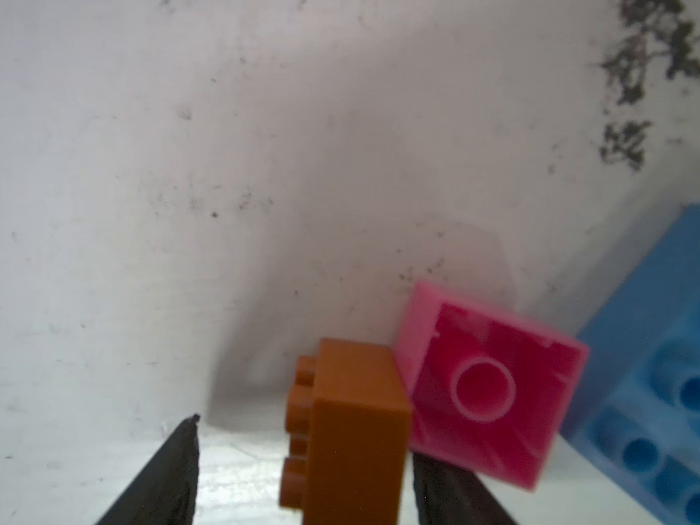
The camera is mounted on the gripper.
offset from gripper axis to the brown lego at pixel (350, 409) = 9 millimeters to the right; 31 millimeters up
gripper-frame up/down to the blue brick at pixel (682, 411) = 27 millimeters up
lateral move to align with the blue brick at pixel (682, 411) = 77 millimeters to the right
